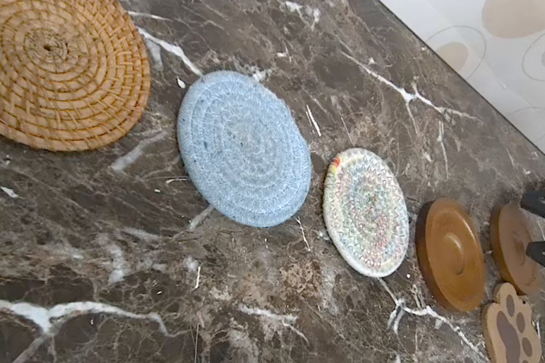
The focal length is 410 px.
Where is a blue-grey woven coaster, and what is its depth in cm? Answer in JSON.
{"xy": [242, 142], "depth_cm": 27.6}
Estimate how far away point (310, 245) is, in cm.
30.4
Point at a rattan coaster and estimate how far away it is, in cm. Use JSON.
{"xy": [33, 44], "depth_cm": 20.7}
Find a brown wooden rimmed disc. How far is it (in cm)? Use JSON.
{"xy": [451, 260], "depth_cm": 41.0}
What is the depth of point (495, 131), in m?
0.58
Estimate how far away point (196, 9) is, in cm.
28.6
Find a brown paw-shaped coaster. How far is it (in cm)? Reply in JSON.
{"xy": [512, 336], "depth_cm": 46.4}
